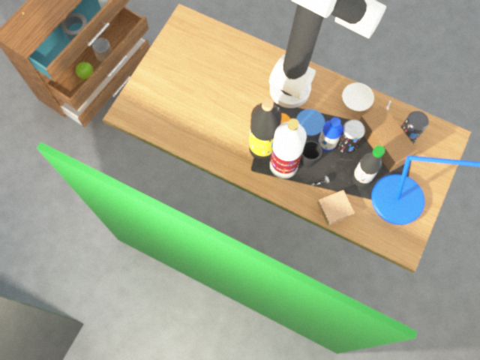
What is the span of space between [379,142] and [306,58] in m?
0.35

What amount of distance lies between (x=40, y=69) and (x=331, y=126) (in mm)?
1350

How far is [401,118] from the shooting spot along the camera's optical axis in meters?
1.81

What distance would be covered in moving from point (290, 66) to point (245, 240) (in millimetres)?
1113

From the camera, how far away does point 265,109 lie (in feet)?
4.85

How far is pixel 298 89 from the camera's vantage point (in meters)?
1.71

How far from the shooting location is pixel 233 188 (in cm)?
265.2

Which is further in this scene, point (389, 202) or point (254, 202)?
point (254, 202)

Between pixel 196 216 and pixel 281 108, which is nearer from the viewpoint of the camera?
pixel 281 108

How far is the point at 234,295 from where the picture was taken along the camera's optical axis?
232.2 centimetres

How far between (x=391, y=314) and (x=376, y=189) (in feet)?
3.23

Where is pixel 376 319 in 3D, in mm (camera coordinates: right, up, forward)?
(343, -352, 1374)

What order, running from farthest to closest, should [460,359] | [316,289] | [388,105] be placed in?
[460,359], [388,105], [316,289]

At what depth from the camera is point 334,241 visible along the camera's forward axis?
2568 millimetres

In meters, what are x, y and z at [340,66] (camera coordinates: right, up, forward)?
(0.529, 0.601, 2.884)

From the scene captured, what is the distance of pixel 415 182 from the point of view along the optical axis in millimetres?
1715

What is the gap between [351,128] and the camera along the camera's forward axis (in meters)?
1.66
